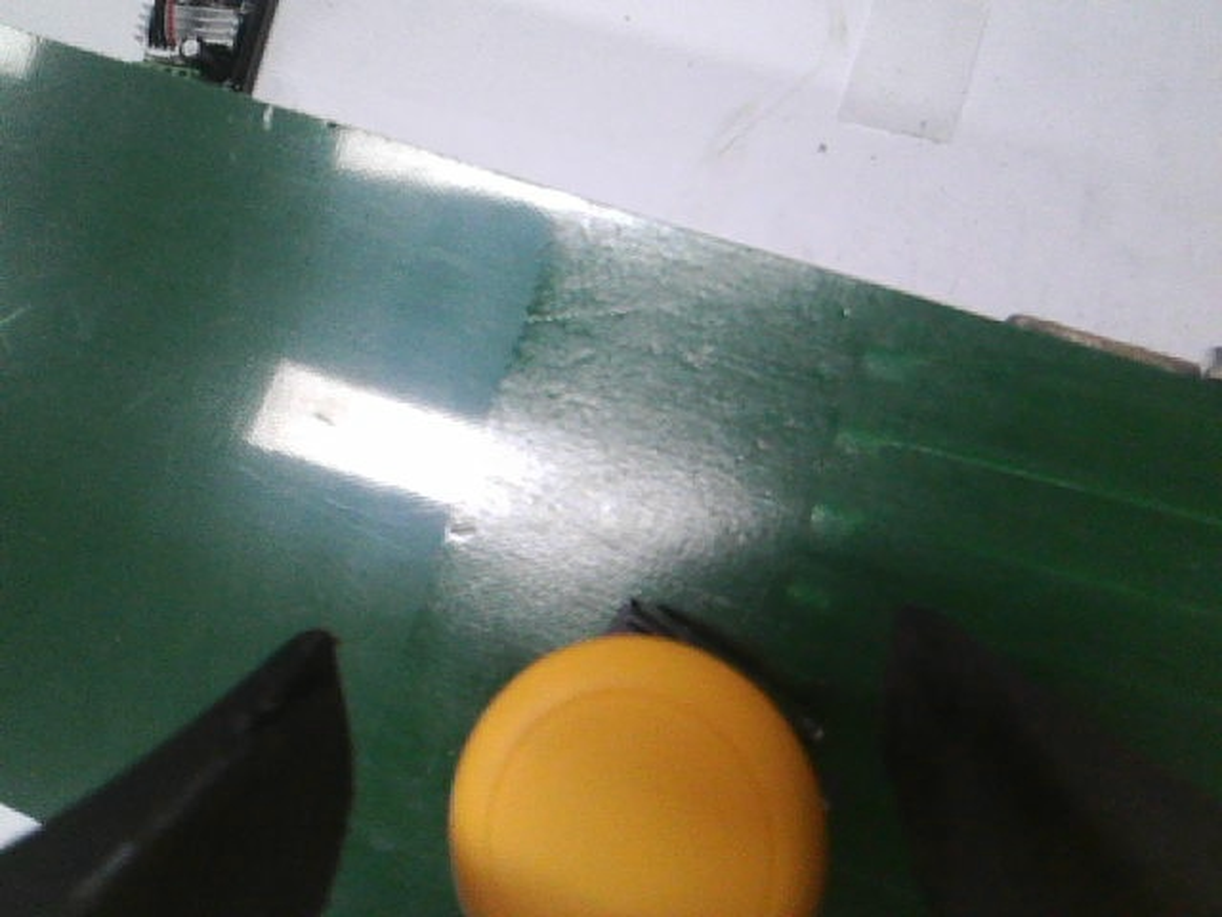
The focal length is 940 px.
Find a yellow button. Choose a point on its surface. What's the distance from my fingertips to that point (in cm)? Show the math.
Where the fingertips would meet: at (629, 694), depth ~ 11.7 cm
Yellow button: at (634, 782), depth ~ 9.4 cm
Ahead = object depth - fingertip depth = 9.4 - 11.7 = -2.3 cm
Right of the fingertips ~ 0.0 cm
Down from the fingertips ~ 0.2 cm
Distance = sqrt(ahead**2 + right**2 + down**2) = sqrt((-2.3)**2 + 0.0**2 + 0.2**2) = 2.3 cm
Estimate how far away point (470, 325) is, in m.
0.184
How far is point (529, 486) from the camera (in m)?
0.177
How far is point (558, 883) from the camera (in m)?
0.094
